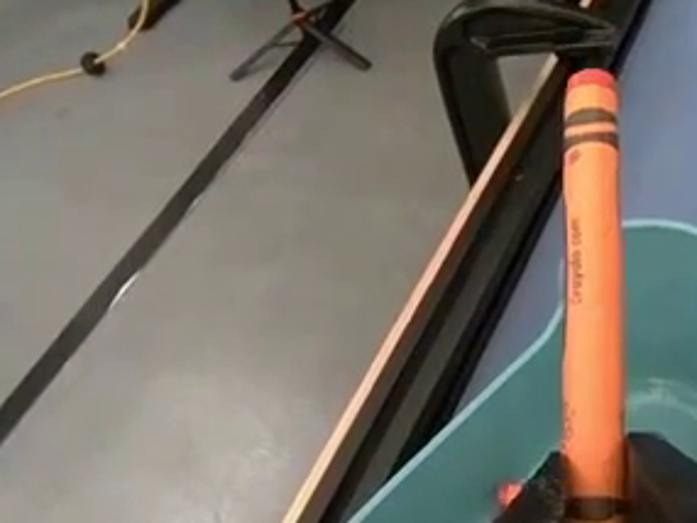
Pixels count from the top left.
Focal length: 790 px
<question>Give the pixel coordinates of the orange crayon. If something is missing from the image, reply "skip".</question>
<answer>(588, 309)</answer>
